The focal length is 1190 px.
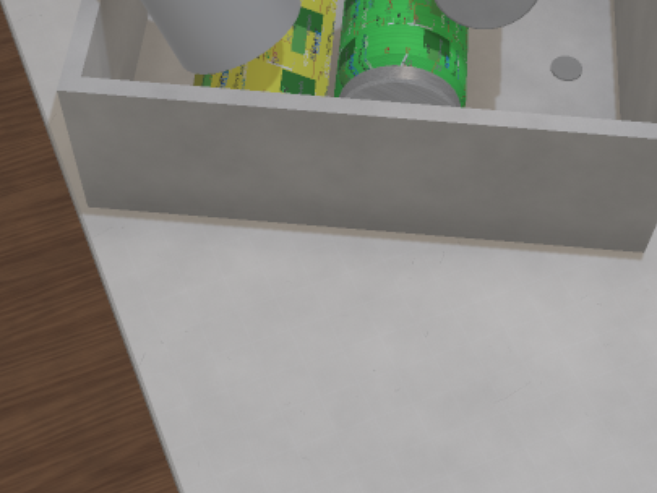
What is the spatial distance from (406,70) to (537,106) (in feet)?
0.467

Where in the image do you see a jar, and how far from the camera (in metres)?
[399, 38], 0.784 metres

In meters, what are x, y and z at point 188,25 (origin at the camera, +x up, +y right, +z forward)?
(0.137, -0.086, 0.742)

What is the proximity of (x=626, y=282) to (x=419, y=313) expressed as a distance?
0.142 meters

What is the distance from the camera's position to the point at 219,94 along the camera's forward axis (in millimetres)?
718

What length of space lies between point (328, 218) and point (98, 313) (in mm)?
1116

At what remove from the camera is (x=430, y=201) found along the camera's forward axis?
0.778m

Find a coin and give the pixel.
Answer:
(566, 68)

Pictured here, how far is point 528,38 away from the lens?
908mm

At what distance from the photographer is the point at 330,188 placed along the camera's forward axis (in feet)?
2.547

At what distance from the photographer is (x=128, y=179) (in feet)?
2.582

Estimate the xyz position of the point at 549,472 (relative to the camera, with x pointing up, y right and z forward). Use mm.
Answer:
(-137, 134, 716)

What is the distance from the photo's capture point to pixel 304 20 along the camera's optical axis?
853mm

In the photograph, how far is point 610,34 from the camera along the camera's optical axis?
2.990 ft

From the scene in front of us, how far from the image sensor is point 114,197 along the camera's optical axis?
80.5cm
